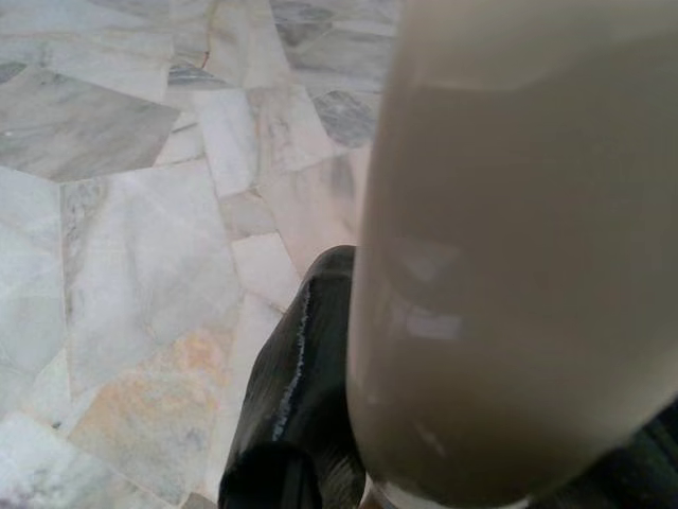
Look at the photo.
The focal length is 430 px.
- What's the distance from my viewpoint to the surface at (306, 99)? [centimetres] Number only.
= 116.8
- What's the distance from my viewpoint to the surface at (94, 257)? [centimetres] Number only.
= 84.0
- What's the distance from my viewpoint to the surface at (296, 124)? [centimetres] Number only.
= 111.0
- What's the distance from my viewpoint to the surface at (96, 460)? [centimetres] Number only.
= 66.3
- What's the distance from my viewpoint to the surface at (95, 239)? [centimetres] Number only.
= 85.8
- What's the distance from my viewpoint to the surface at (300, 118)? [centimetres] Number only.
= 112.6
